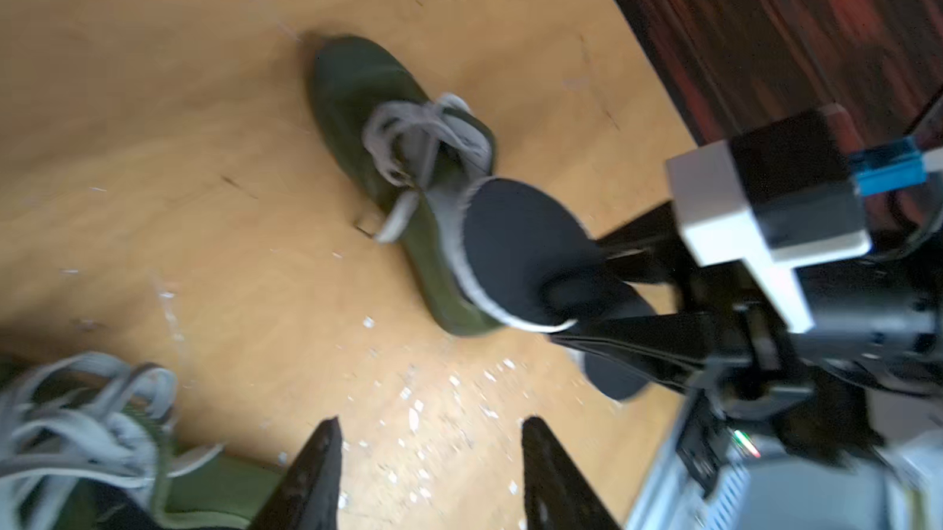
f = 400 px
Q: Lateral offset, tool tip to the green shoe at <411, 148>?
A: left 0.5 cm
Q: How much does the wrist need to advance for the fingertips to be even with the green shoe at <411, 148>?
A: approximately 20.2 cm
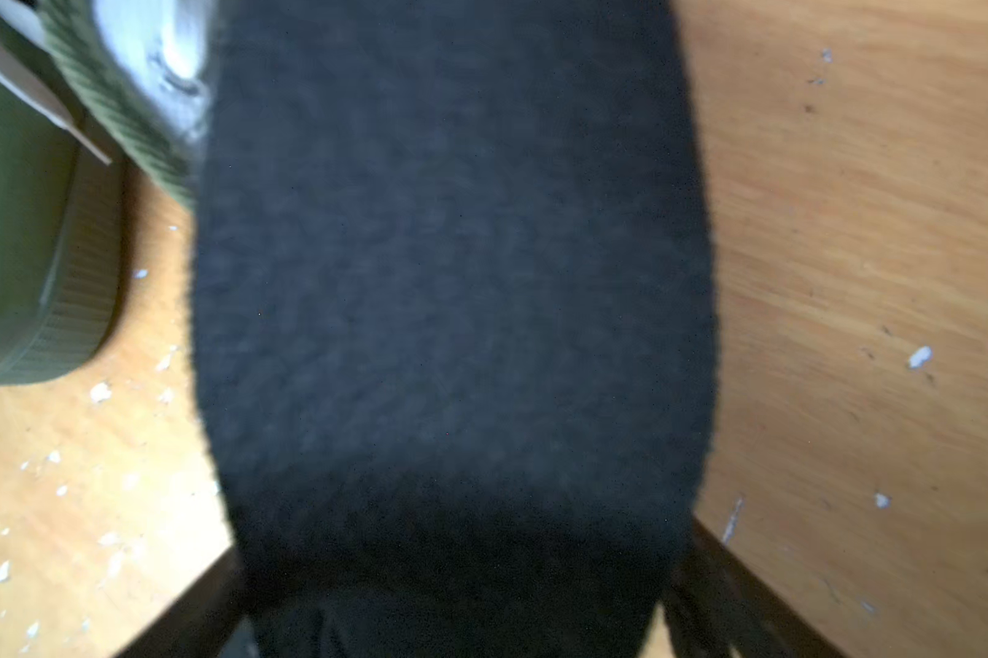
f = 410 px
Q: Lateral offset, tool tip to the green shoe at <7, 313>?
A: left 16.8 cm
Q: How much does the wrist need to advance for the fingertips to be even with the green shoe at <7, 313>?
A: approximately 6.8 cm
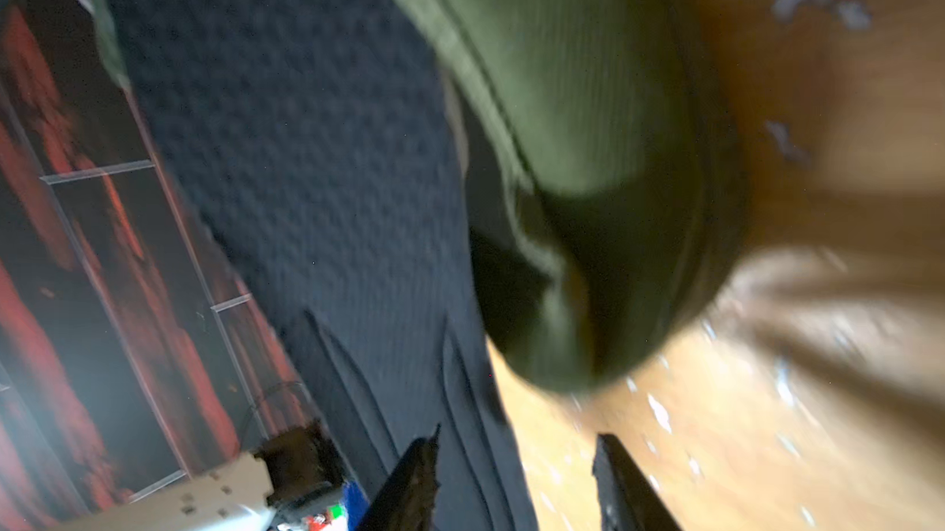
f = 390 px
Q: Lateral offset, tool tip to the insole at <284, 72>?
A: left 3.7 cm
Q: How much does the wrist need to advance for the fingertips to be even with the insole at <284, 72>?
A: approximately 0.7 cm
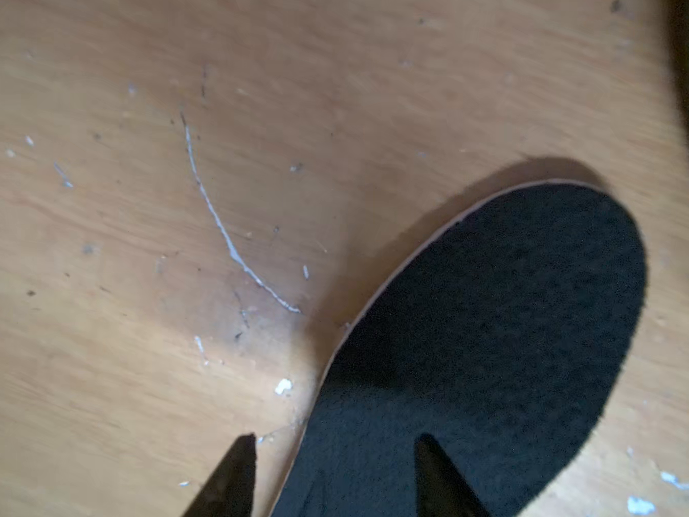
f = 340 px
Q: Lateral offset, tool tip to the insole at <481, 356>?
A: right 4.8 cm
Q: How much does the wrist need to advance for the fingertips to be even with the insole at <481, 356>?
A: approximately 1.8 cm
